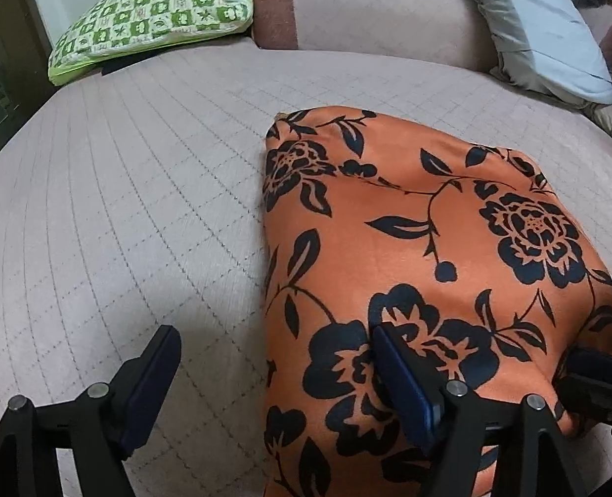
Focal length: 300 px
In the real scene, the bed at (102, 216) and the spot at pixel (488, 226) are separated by 9.8 inches, point to point.
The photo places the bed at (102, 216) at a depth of 7.3 inches.
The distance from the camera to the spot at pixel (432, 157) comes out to 7.4 inches.
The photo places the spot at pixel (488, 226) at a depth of 5.5 inches.
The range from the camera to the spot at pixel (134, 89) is 13.0 inches.
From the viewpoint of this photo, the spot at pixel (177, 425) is 4.3 inches away.
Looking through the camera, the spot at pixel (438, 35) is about 16.9 inches away.
